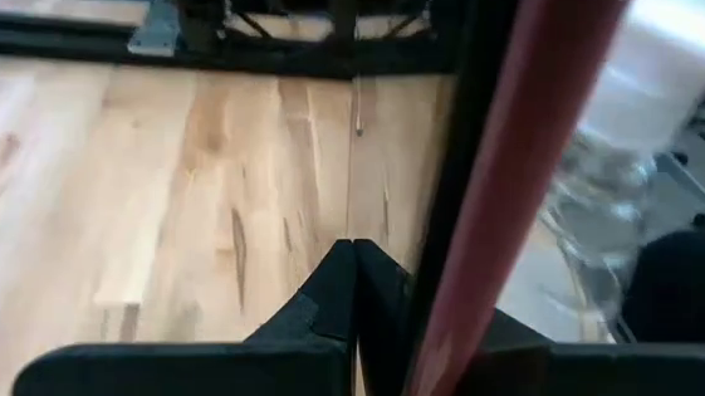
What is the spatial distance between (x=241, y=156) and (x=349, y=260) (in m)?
0.343

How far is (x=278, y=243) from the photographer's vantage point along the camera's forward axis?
0.345m

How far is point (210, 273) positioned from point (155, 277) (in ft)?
0.132

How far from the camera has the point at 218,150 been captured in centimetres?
41.2

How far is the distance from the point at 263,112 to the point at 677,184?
6.481ft

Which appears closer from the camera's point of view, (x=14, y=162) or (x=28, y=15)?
(x=14, y=162)

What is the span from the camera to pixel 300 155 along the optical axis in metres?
0.430

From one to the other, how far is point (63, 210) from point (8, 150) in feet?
0.333

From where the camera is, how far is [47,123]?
0.393 metres

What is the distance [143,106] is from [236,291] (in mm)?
260

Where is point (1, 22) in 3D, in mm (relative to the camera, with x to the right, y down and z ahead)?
(-434, -218, 480)

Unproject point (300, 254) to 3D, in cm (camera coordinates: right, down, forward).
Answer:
(-4.4, 4.7, 34.1)

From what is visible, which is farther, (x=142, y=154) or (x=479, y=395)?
(x=142, y=154)

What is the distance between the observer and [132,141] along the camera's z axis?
39.8 cm

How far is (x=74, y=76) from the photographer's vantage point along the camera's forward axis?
0.455 metres

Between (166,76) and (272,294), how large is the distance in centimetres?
33.0

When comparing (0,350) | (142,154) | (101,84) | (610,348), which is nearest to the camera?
(610,348)

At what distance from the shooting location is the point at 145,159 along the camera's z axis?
385mm

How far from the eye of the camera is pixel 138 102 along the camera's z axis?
0.443 metres

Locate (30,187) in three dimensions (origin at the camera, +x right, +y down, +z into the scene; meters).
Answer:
(-0.276, -0.009, 0.337)

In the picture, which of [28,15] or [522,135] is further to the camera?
[28,15]

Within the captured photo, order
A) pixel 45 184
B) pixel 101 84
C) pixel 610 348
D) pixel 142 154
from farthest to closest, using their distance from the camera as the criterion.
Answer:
pixel 101 84
pixel 142 154
pixel 45 184
pixel 610 348

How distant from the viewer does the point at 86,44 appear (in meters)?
0.478
